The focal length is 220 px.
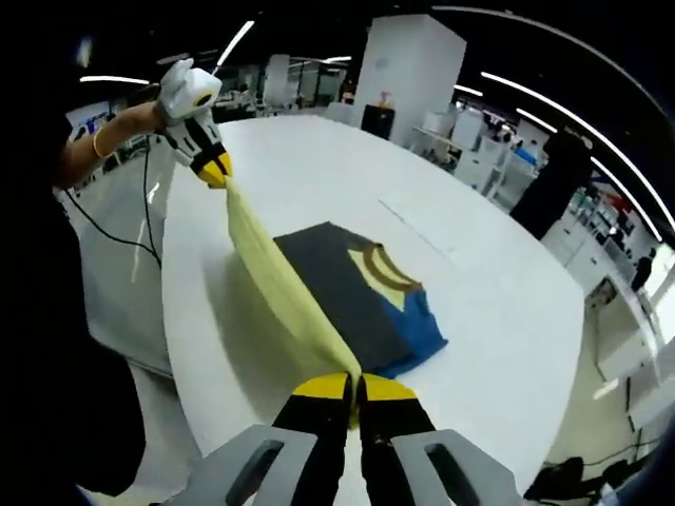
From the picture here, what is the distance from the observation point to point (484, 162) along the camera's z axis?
177.7cm

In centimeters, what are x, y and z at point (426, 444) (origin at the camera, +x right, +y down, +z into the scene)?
(2.2, 5.0, 4.7)

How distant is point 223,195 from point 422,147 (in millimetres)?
2900

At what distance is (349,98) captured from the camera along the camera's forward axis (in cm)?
284.1

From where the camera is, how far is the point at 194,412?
0.625 ft

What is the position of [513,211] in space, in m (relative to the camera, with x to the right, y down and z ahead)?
(1.476, -0.527, 1.576)

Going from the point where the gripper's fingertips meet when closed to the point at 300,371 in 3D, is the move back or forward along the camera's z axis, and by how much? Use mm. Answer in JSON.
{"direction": "forward", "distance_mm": 139}

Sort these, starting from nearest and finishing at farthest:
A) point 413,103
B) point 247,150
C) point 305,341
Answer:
point 305,341
point 247,150
point 413,103

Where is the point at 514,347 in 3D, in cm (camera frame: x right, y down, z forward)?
(32.8, 15.4, 33.8)

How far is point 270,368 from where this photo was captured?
10.26 inches

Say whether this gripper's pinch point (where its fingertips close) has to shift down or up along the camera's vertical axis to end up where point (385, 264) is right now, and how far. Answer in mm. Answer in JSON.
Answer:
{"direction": "up", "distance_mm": 66}

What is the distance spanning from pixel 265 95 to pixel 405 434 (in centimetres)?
604.8

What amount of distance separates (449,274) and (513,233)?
1.595 feet

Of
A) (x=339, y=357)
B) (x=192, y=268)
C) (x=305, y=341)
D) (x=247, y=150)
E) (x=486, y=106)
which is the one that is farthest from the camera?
(x=486, y=106)

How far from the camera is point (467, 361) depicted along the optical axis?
0.311 metres

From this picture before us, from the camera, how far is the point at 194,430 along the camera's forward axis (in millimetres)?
174

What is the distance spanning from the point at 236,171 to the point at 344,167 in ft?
1.263

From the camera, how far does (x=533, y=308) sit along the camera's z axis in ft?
1.387

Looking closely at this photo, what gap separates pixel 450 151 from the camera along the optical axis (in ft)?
8.940

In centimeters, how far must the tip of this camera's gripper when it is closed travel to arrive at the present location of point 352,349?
17.3

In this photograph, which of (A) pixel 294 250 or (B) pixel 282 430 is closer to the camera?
(B) pixel 282 430

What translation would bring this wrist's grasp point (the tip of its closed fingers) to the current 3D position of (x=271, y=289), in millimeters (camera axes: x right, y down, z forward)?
(-79, -38, 59)

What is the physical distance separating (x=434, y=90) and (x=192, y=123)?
329.0 cm

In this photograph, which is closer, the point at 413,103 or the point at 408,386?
the point at 408,386

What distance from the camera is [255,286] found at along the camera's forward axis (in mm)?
346

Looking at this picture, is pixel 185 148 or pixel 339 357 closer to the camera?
pixel 339 357

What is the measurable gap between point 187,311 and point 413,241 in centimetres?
48.3
